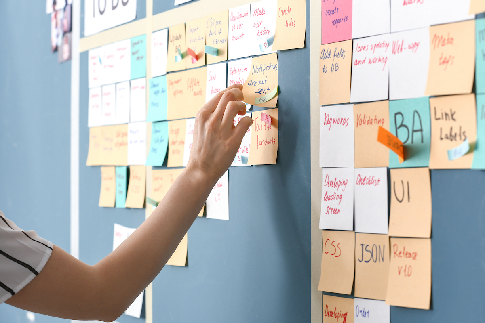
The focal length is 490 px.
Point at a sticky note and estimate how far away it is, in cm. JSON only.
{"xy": [451, 59], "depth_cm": 51.9}
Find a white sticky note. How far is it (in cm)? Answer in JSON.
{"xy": [409, 63], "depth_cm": 54.4}
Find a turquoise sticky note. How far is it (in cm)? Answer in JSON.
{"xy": [410, 131], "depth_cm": 54.3}
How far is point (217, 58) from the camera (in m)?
0.70
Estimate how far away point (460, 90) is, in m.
0.51
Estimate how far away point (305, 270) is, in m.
0.61
